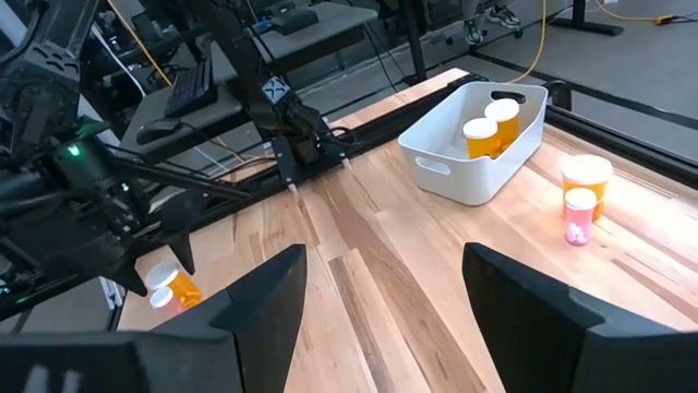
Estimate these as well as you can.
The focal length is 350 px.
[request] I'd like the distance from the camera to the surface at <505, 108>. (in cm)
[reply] roughly 50.4 centimeters
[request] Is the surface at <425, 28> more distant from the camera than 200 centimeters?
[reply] yes
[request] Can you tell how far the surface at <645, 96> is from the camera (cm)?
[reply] roughly 191.3 centimeters
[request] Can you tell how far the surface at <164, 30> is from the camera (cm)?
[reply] roughly 318.2 centimeters
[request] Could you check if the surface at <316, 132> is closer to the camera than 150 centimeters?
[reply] yes
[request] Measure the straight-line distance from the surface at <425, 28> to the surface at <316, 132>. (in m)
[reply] roughly 3.281 meters
